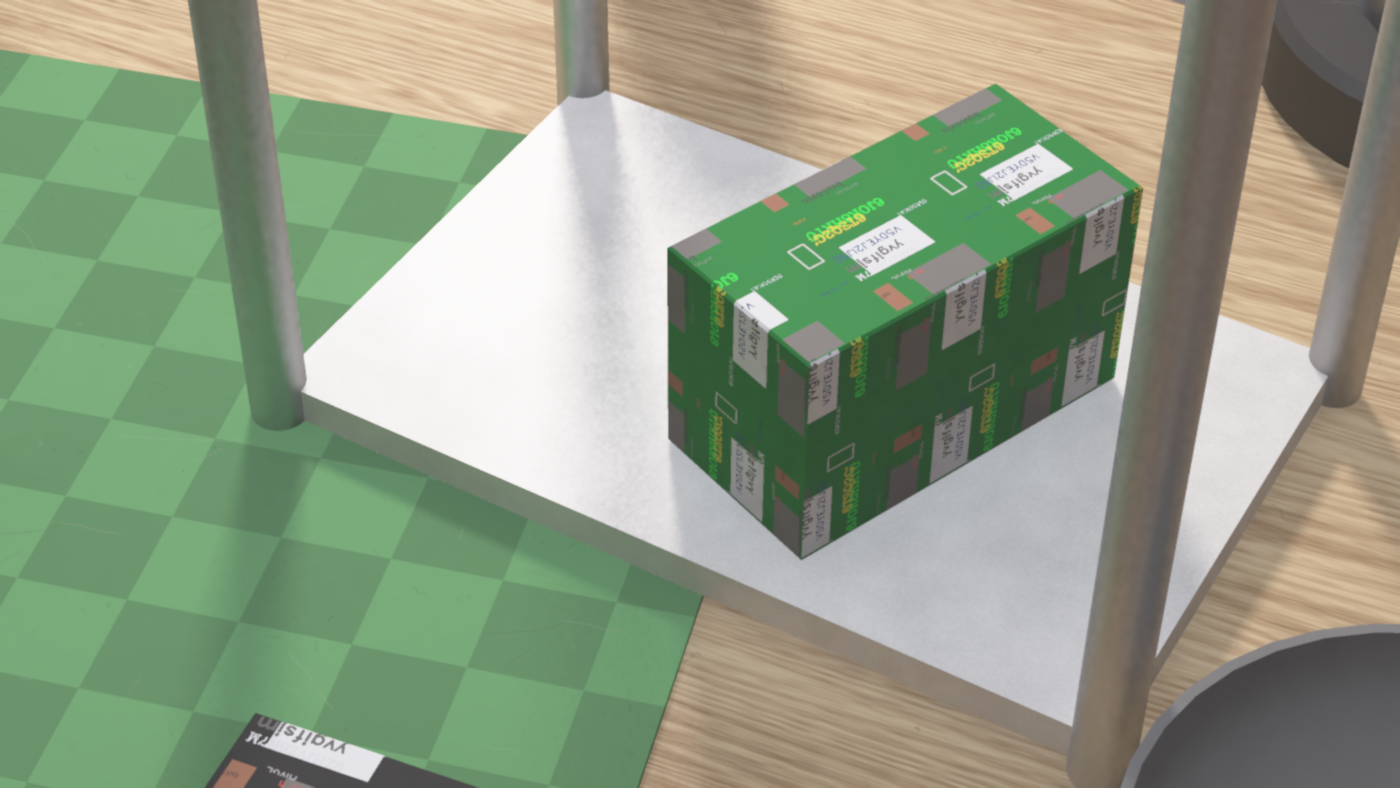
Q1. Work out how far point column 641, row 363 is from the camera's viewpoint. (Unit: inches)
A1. 31.8 in

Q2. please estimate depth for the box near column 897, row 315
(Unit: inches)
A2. 28.1 in

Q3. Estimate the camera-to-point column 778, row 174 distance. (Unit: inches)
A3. 34.4 in

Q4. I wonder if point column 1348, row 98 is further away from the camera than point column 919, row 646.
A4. yes

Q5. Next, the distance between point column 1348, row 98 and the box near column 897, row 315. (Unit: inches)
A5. 9.6 in

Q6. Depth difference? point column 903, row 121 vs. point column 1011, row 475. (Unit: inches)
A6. 5.6 in

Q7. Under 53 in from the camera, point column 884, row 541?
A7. yes

